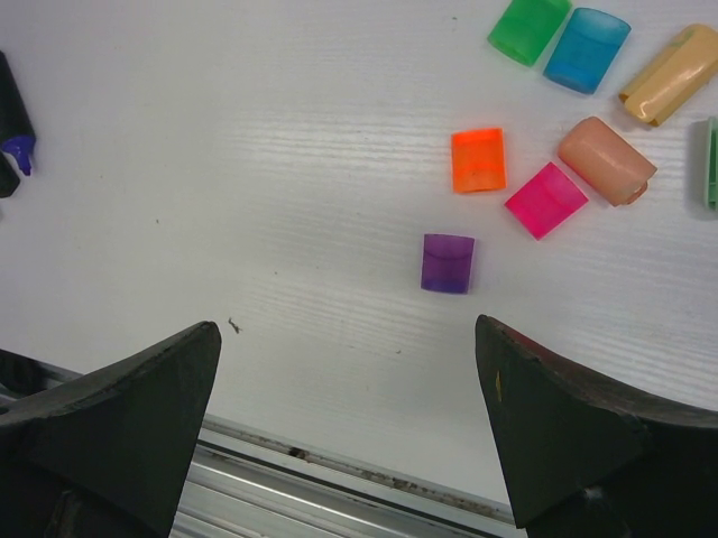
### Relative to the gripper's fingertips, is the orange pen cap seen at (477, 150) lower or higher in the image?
Higher

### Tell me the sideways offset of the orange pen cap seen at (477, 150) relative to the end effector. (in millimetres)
Right: 64 millimetres

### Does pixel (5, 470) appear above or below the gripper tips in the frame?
Below

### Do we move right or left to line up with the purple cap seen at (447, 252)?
Right

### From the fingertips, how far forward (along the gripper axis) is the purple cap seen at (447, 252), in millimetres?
Approximately 78 millimetres

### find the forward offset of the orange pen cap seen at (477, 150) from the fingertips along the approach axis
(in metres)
Approximately 0.109 metres

